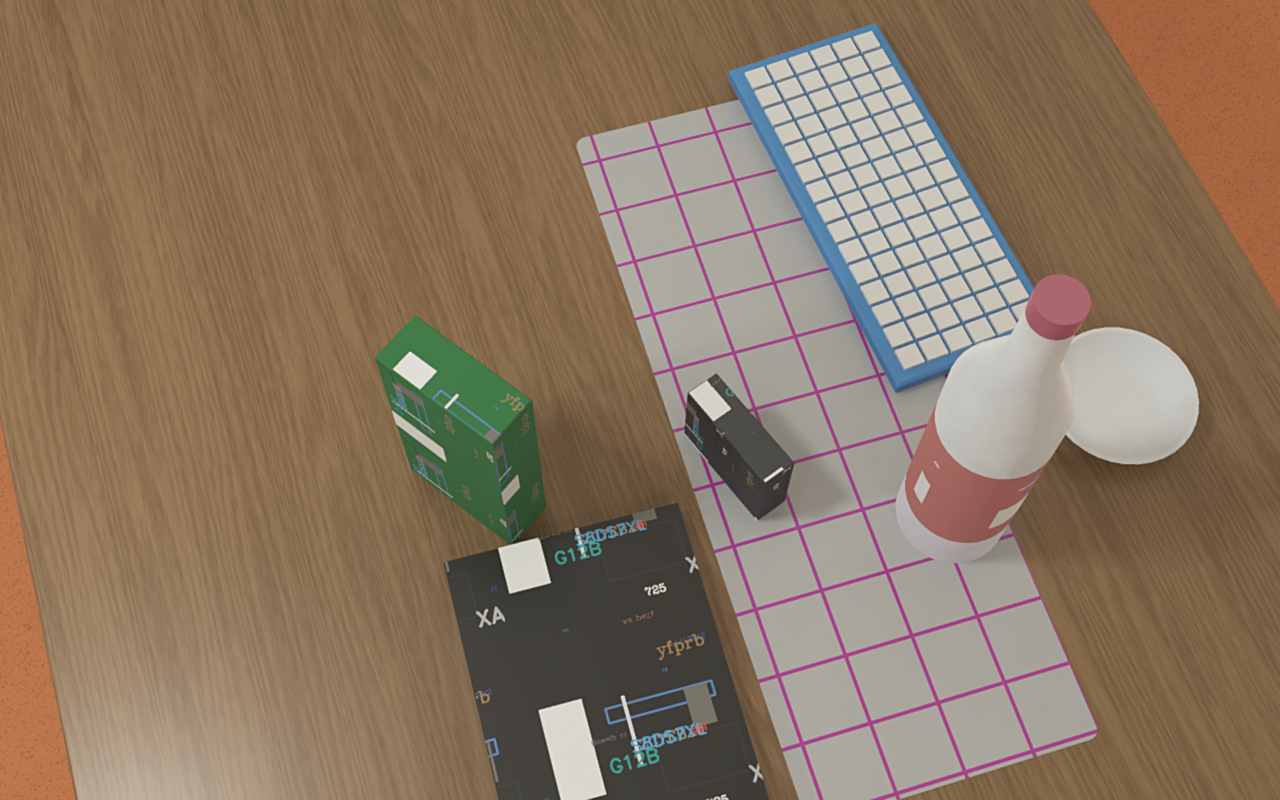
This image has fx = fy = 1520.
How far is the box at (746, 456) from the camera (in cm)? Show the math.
Real size ≈ 9.9 cm
Edge pixels: (691, 391), (783, 500)
Apparent size = √((783 − 691)² + (500 − 391)²) = 143 px
Distance = focal length × real size / apparent size = 1520 × 9.9 / 143 = 105.2 cm
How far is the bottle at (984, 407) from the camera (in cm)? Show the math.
Real size ≈ 7.3 cm
Edge pixels: (945, 382), (1054, 451)
Apparent size = √((1054 − 945)² + (451 − 382)²) = 129 px
Distance = focal length × real size / apparent size = 1520 × 7.3 / 129 = 86.0 cm
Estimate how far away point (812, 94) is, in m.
1.189
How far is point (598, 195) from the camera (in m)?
1.168
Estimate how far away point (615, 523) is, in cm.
103.5
